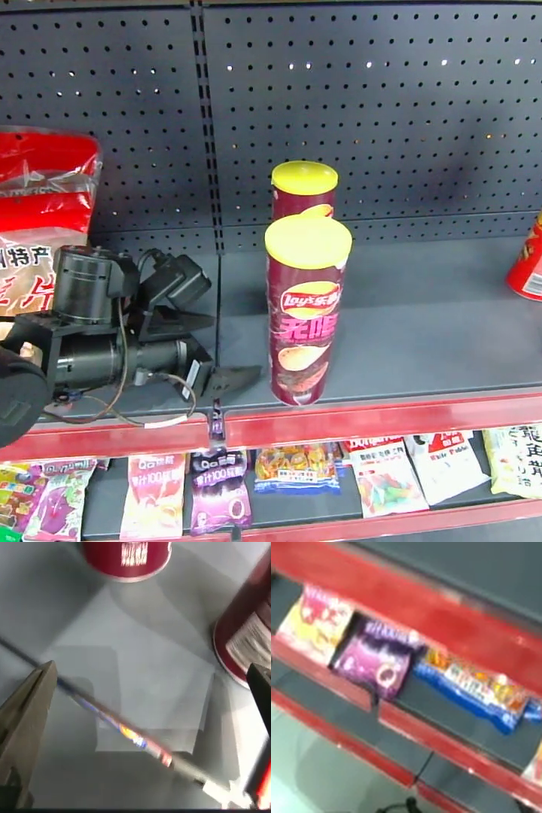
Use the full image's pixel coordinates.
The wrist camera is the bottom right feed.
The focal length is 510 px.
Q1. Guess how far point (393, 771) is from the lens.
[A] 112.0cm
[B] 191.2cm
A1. [A] 112.0cm

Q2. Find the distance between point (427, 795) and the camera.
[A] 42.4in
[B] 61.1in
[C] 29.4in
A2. [A] 42.4in

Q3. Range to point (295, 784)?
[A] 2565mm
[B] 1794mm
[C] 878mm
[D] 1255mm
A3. [D] 1255mm

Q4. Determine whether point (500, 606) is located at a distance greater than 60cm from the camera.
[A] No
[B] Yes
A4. [A] No

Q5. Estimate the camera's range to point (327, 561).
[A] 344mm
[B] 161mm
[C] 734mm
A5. [A] 344mm

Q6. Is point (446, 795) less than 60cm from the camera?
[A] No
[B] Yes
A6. [A] No

